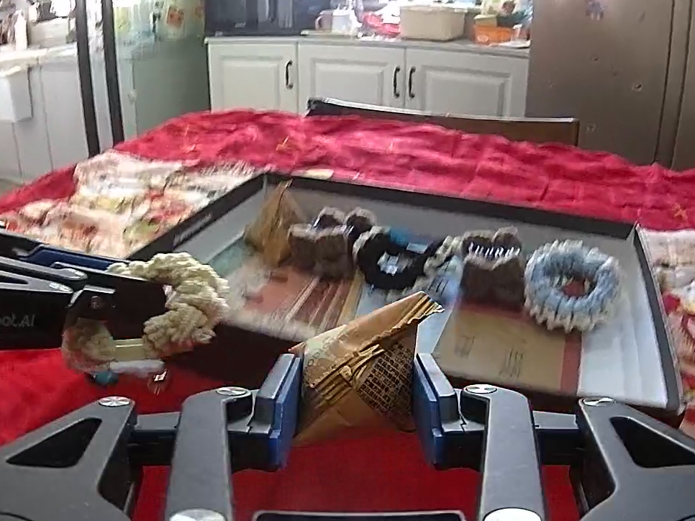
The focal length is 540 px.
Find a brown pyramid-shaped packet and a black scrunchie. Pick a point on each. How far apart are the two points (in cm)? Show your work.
Brown pyramid-shaped packet: at (358, 366), depth ≈ 13.3 cm
Black scrunchie: at (378, 242), depth ≈ 35.6 cm
Offset in the image plane ≈ 3.2 cm
Depth offset = 35.6 − 13.3 = 22.3 cm
Total distance = √(offset in the image plane² + depth offset²) = √(3.2² + 22.3²) = 22.5 cm
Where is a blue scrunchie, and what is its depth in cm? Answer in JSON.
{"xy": [562, 262], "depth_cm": 32.8}
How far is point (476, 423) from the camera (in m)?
0.096
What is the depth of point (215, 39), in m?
2.130
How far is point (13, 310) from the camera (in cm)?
12.6
